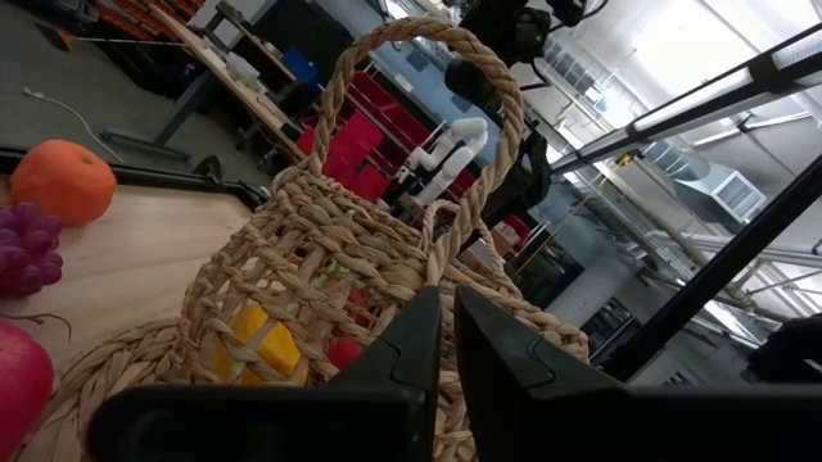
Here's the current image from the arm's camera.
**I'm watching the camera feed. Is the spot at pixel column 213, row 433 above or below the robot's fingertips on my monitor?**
below

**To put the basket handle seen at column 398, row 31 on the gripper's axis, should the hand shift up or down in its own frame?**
up

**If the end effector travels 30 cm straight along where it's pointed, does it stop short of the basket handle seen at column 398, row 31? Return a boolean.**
false

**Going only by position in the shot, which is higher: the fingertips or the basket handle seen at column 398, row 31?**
the basket handle seen at column 398, row 31

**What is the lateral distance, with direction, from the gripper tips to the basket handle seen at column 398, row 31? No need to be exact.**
left: 0.02 m

